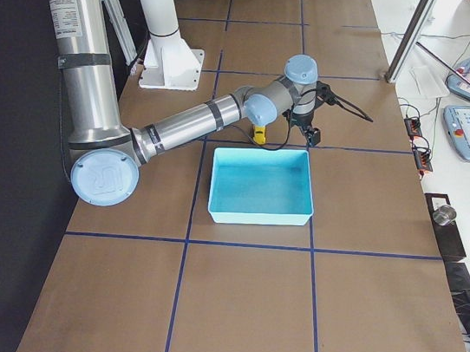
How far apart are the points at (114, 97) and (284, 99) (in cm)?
36.6
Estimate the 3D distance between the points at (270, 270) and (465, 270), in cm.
64.2
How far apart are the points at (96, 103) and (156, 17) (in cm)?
75.6
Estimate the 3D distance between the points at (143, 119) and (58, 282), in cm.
65.1
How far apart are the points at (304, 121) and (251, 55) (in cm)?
77.5
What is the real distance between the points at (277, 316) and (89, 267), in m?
0.581
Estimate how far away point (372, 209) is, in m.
1.090
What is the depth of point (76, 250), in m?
1.007
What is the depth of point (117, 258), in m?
0.993
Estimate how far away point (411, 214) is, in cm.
107.7
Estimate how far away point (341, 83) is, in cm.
144.1
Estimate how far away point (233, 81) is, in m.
1.446
